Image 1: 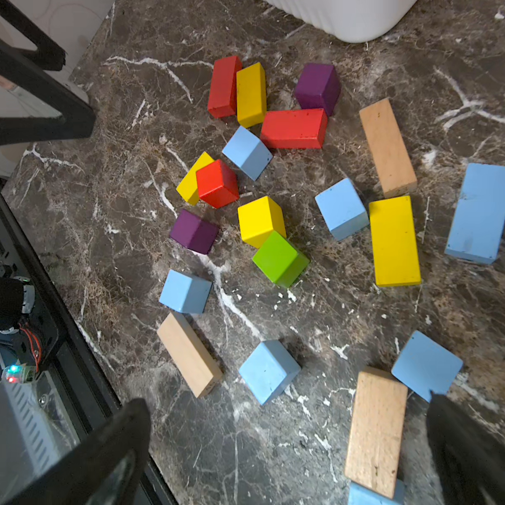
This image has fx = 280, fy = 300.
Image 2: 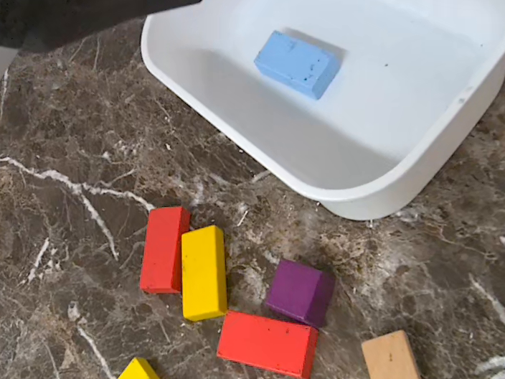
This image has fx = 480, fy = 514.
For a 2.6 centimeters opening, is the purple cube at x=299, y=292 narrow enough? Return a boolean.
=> false
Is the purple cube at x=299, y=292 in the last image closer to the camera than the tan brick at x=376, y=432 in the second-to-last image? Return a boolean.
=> false
